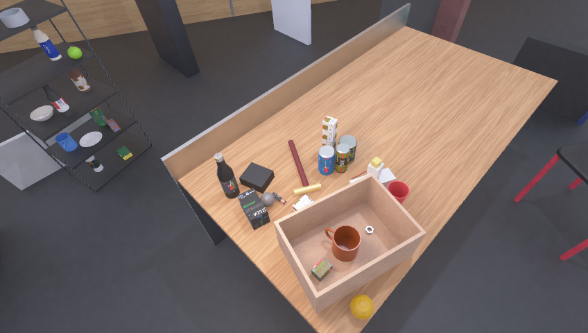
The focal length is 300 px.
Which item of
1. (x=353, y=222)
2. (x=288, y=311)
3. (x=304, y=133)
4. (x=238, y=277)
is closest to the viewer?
(x=353, y=222)

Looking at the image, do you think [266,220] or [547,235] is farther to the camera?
[547,235]

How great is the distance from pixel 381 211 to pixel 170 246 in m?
1.322

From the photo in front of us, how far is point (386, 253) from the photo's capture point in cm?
86.7

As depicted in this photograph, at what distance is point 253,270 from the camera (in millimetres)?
1696

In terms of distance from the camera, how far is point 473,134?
136.0 cm

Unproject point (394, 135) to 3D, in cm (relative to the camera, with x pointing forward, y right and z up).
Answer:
(138.2, 46.0, 14.1)

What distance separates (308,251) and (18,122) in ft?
6.315

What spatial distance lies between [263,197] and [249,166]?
0.170 metres

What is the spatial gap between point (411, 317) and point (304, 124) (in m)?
1.093

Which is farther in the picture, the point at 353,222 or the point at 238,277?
the point at 238,277

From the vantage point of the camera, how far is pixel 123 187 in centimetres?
211.6

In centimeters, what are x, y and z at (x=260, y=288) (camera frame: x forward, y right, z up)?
(163.5, -18.1, -65.7)

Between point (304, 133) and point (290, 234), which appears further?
point (304, 133)

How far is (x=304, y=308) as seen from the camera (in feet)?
3.105

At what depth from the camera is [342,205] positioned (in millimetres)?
1084

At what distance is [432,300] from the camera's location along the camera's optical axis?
154.9 cm

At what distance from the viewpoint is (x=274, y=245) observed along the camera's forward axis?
108.3cm

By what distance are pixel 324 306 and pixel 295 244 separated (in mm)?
233

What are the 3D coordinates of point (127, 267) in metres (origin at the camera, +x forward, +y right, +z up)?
(1.751, -0.960, -0.583)

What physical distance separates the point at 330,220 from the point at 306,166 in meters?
0.276

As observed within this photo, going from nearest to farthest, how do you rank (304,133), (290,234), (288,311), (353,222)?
(290,234) < (353,222) < (304,133) < (288,311)

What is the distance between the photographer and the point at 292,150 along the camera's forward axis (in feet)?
4.360
